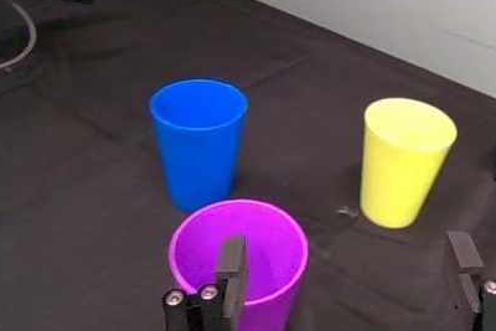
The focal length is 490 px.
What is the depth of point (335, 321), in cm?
29.3
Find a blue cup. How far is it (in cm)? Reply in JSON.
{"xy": [199, 141], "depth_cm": 31.3}
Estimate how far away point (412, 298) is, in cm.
31.4
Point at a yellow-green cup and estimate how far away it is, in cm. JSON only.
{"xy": [407, 159], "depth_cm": 32.0}
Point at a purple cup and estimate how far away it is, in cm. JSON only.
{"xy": [270, 320], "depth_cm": 22.1}
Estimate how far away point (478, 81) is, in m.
0.841
